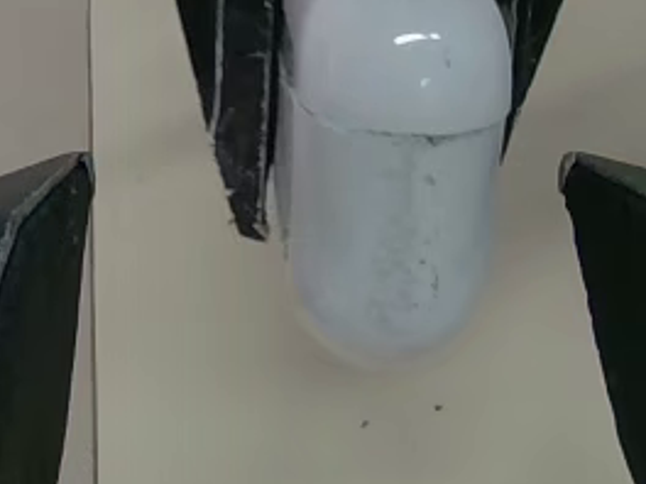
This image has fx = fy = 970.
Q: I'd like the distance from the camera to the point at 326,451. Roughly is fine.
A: about 20 cm
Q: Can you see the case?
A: yes
